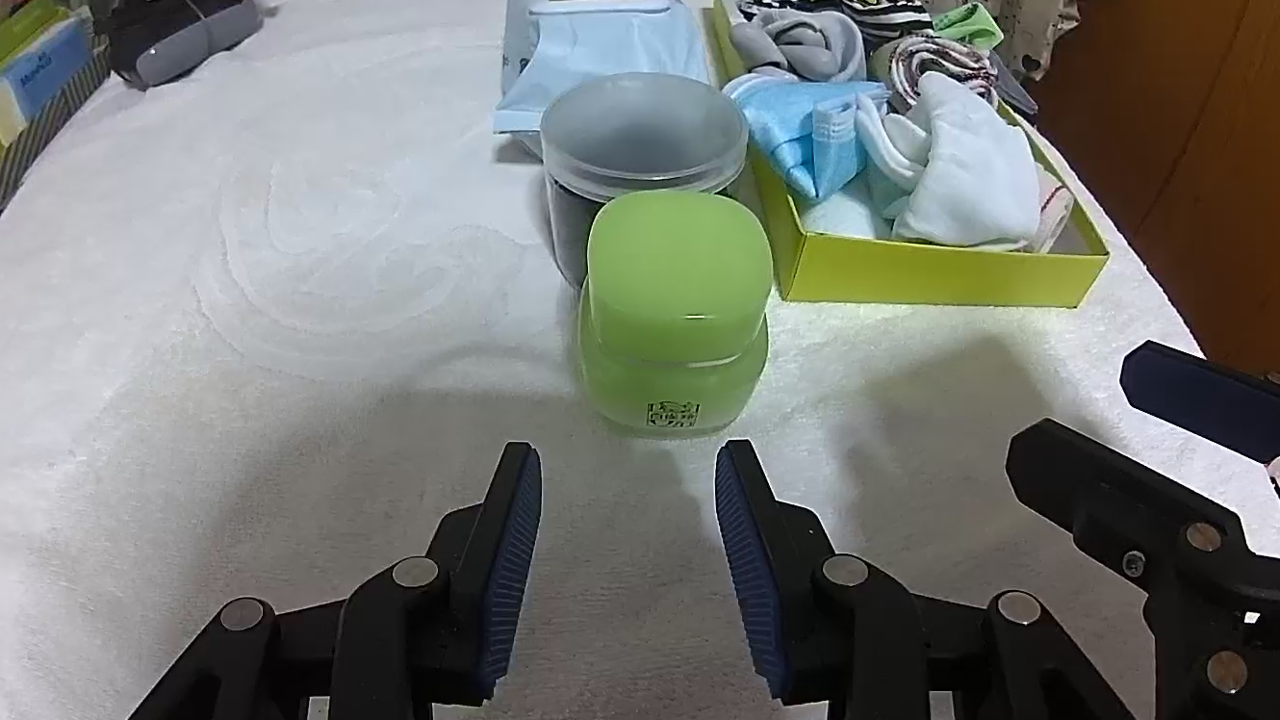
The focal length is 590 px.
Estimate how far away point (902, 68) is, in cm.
22.5
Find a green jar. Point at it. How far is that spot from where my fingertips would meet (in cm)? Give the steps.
Where the fingertips would meet: pixel (622, 460), depth ~ 13.1 cm
Green jar: pixel (674, 318), depth ~ 14.0 cm
Ahead = object depth - fingertip depth = 14.0 - 13.1 = 0.9 cm
Right of the fingertips ~ 1.2 cm
Down from the fingertips ~ -3.2 cm
Distance = sqrt(ahead**2 + right**2 + down**2) = sqrt(0.9**2 + 1.2**2 + (-3.2)**2) = 3.5 cm
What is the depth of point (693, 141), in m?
0.190
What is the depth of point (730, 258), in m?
0.151
